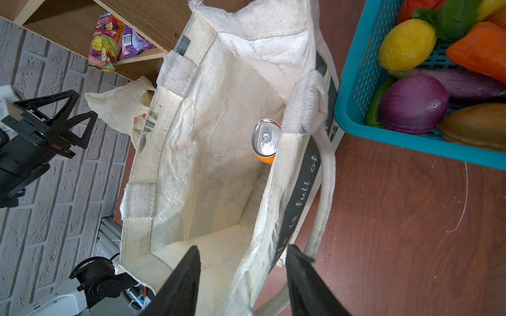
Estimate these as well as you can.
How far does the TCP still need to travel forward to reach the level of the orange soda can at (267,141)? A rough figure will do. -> 0.19 m more.
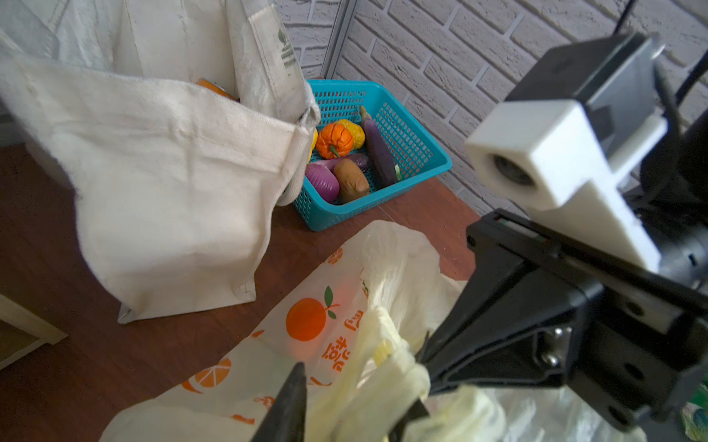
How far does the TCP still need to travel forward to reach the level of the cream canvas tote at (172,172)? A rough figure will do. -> 0.10 m more.
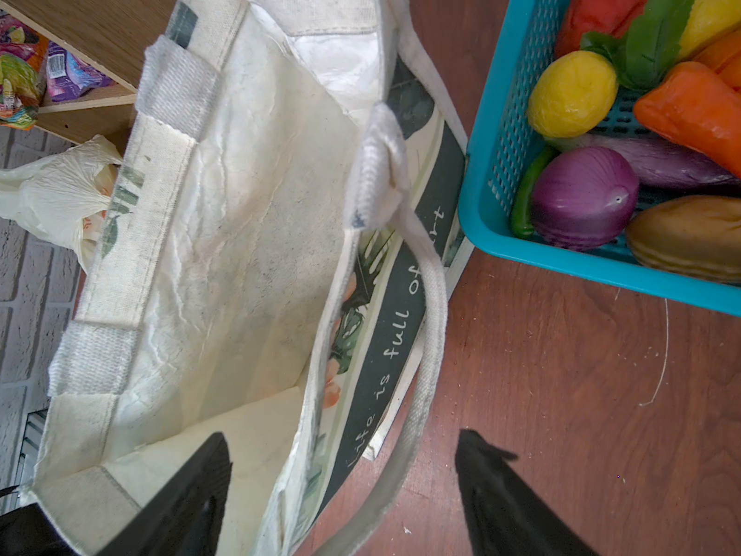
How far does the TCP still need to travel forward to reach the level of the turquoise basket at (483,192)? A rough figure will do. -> 0.16 m more.
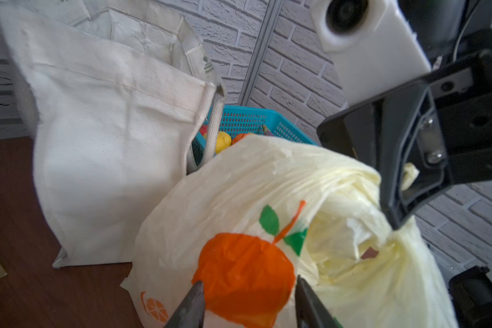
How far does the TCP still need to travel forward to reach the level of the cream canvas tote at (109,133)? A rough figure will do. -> 0.11 m more.
